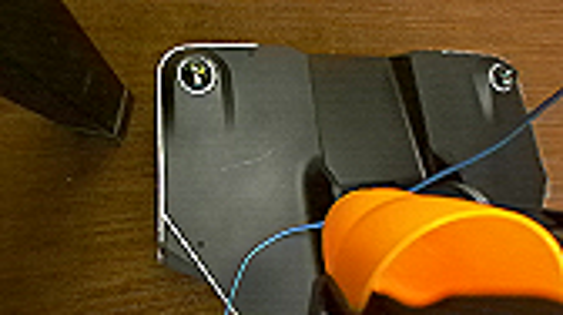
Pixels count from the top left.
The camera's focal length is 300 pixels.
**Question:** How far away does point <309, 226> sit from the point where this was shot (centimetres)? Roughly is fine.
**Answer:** ~42 cm

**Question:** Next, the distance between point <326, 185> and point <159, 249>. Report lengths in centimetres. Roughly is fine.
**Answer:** ~24 cm

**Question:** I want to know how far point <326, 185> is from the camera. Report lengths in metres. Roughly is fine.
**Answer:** ~0.44 m

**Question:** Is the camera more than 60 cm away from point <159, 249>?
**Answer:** No

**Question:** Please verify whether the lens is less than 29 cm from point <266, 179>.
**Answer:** No

